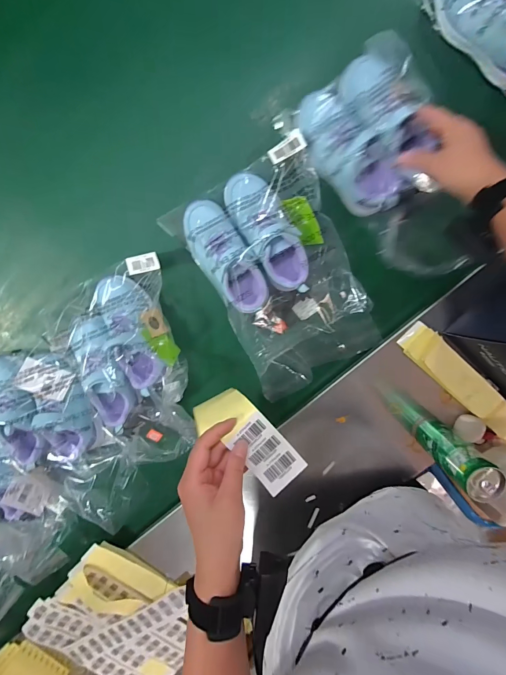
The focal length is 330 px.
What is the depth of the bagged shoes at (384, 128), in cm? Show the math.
Edge pixels: (368, 39), (464, 265)
True size ≈ 35.0 cm
Size in pixels = √((464 − 368)² + (265 − 39)²) = 246 px
Depth = focal length × true size / size in pixels = 330 × 35.0 / 246 = 47.0 cm
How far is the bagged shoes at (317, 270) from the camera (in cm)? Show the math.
Edge pixels: (240, 171), (348, 358)
True size ≈ 33.8 cm
Size in pixels = √((348 − 240)² + (358 − 171)²) = 216 px
Depth = focal length × true size / size in pixels = 330 × 33.8 / 216 = 51.6 cm
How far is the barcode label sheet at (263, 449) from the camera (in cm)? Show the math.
Edge pixels: (206, 401), (289, 484)
True size ≈ 13.2 cm
Size in pixels = √((289 − 206)² + (484 − 401)²) = 117 px
Depth = focal length × true size / size in pixels = 330 × 13.2 / 117 = 37.2 cm
